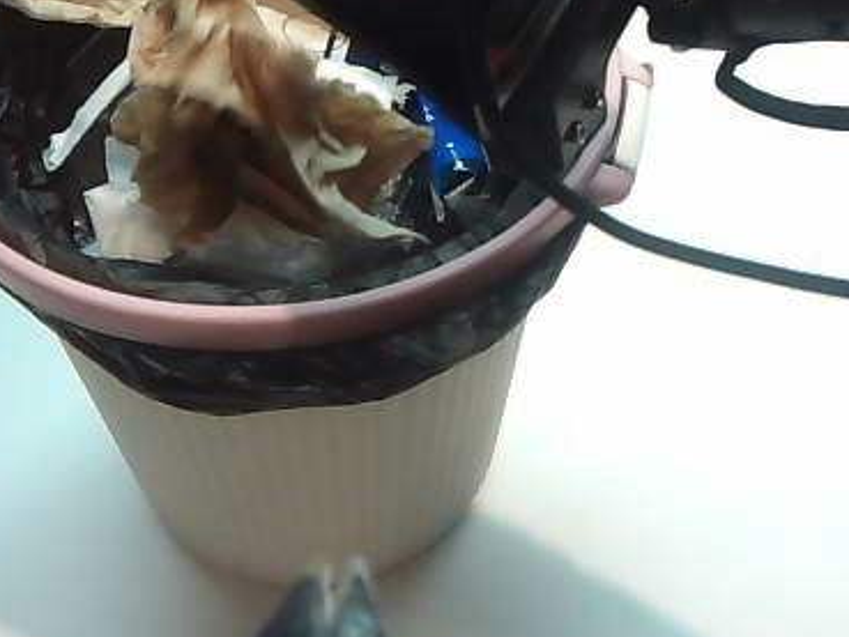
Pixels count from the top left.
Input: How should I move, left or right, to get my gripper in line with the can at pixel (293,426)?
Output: left
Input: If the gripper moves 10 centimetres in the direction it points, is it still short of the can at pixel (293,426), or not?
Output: yes
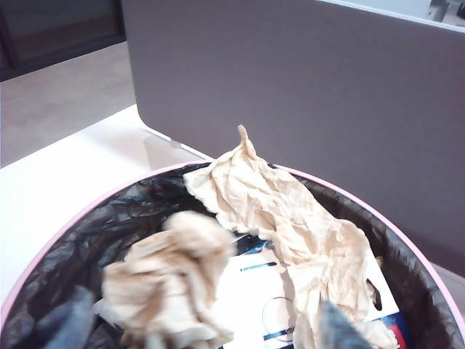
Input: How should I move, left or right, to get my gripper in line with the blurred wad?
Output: left
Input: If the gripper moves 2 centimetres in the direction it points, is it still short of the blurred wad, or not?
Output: yes
